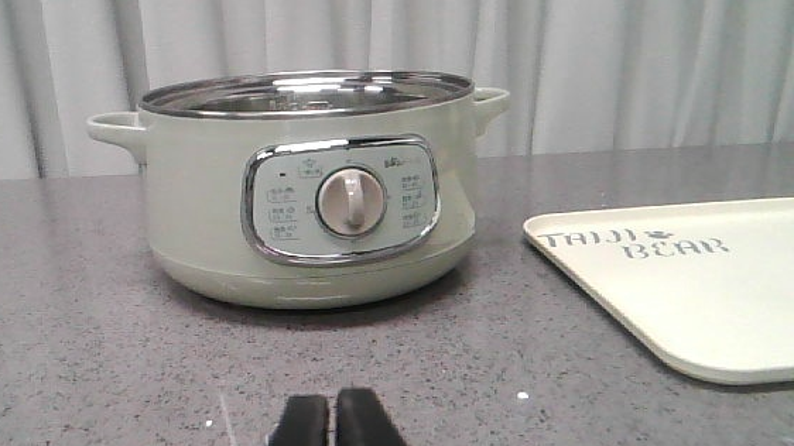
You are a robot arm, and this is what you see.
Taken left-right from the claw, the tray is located 0.257 metres right.
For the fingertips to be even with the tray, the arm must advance 0.332 metres.
